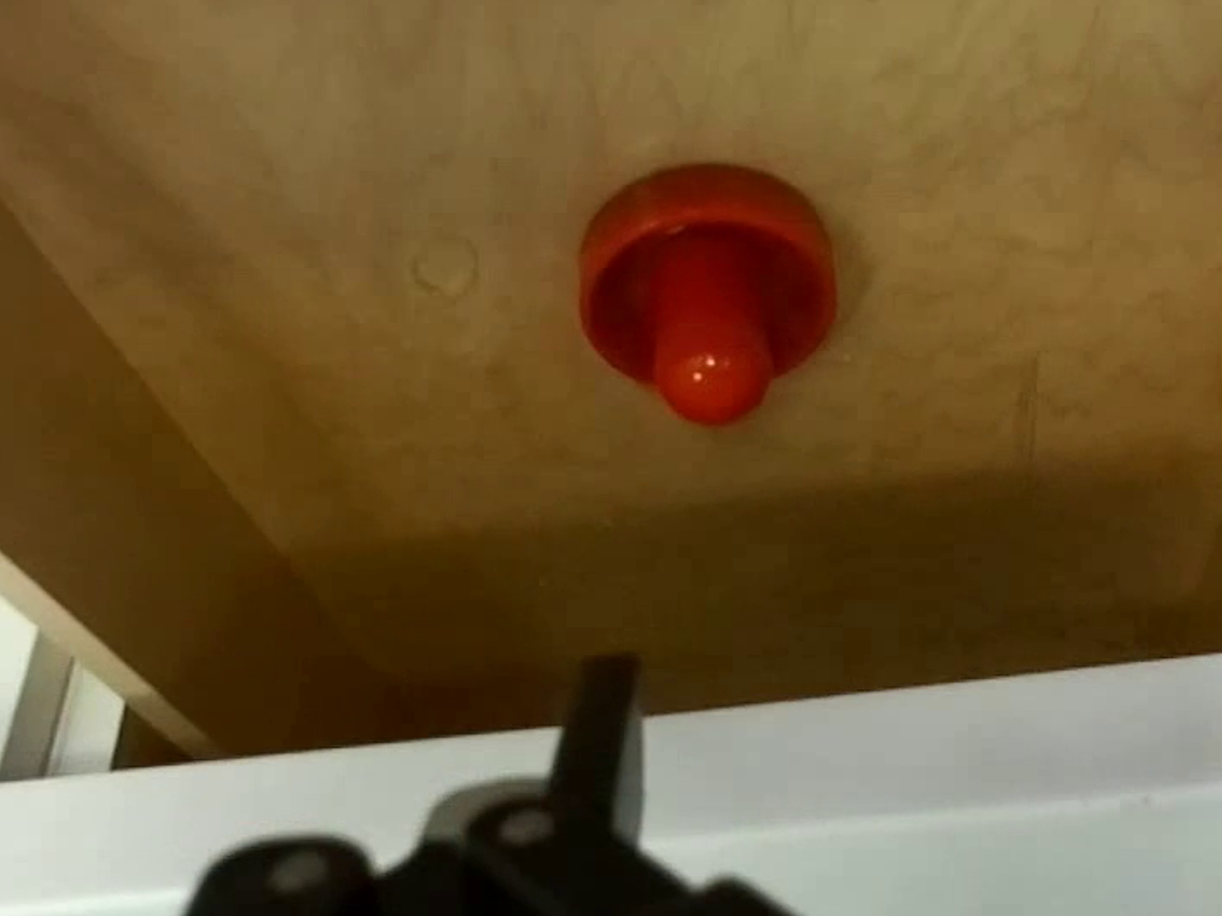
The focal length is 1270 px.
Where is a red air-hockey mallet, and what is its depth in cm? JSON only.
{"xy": [709, 292], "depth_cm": 34.9}
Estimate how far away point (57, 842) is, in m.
0.342
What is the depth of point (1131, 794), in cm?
31.9
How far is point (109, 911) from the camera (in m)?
0.334
